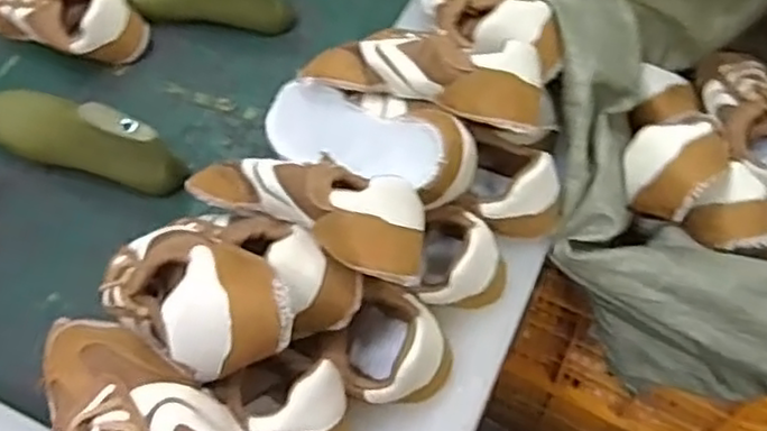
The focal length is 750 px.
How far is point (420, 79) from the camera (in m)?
0.602
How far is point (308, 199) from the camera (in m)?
0.532
